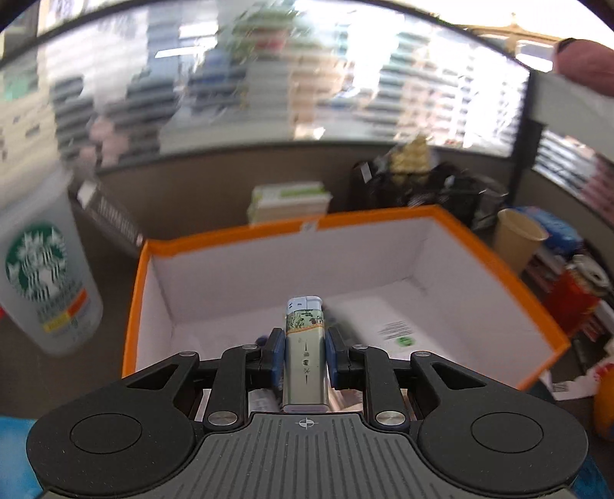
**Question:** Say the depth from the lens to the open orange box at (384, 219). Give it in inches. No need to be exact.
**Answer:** 10 inches.

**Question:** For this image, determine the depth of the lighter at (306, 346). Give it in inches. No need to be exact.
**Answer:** 5 inches.

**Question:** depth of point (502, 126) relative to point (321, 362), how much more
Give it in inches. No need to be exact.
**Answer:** 12 inches.

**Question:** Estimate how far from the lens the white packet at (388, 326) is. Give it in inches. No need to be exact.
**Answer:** 9 inches.

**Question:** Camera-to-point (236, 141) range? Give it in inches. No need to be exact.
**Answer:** 13 inches.

